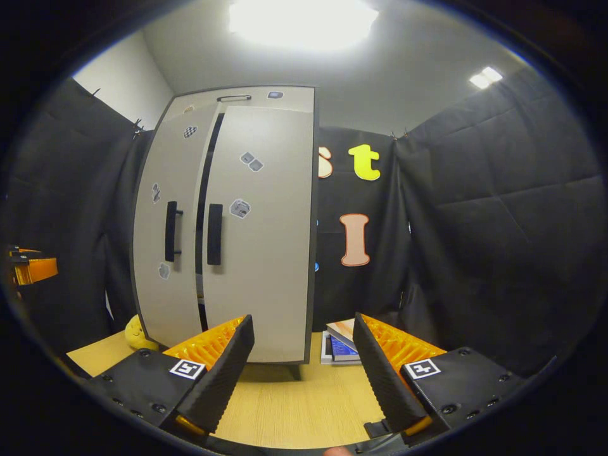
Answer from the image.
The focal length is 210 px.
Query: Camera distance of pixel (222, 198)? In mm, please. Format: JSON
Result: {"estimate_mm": 394}
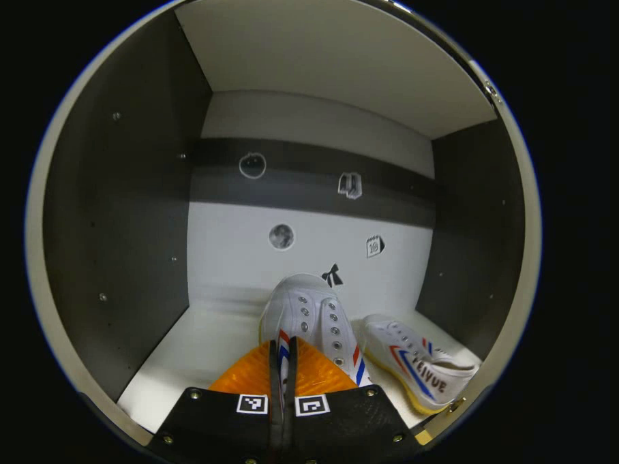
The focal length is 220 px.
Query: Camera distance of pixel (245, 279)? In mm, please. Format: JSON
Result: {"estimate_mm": 292}
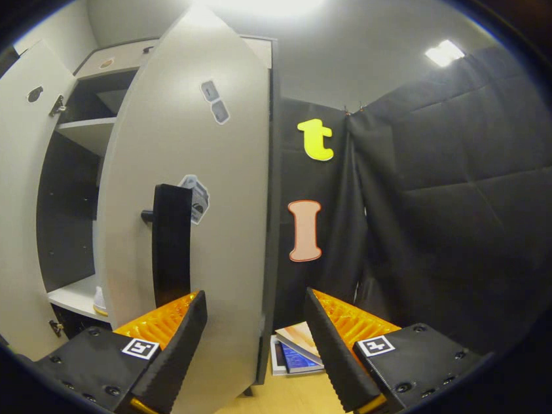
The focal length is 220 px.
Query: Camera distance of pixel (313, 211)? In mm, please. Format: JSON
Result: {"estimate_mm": 979}
